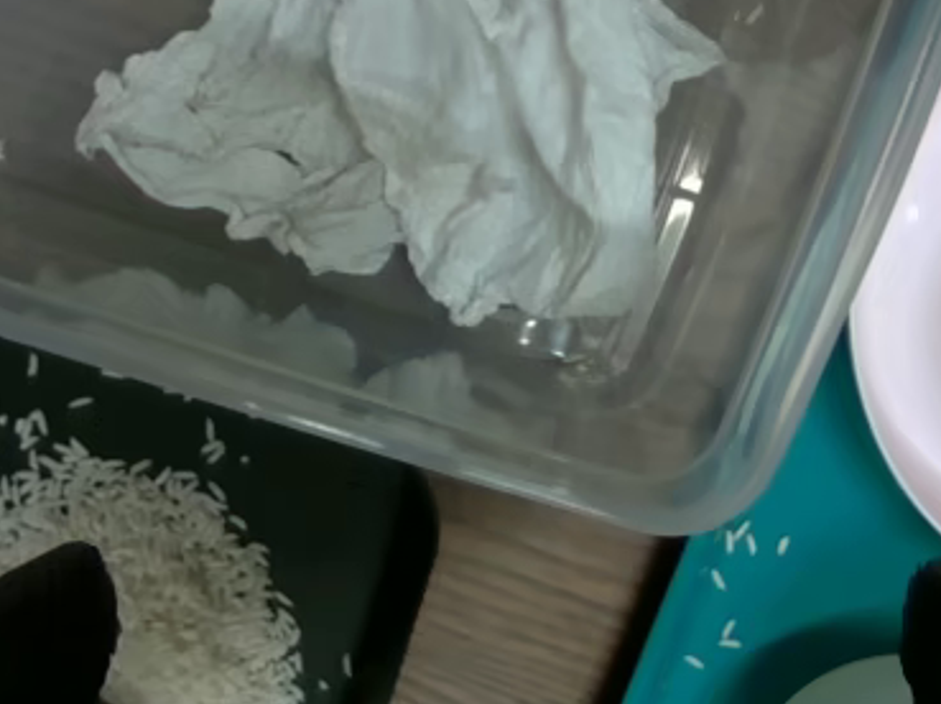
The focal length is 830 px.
Q: Estimate the distance between the fingertips and the napkin at (434, 67).
[A] 146mm
[B] 70mm
A: A
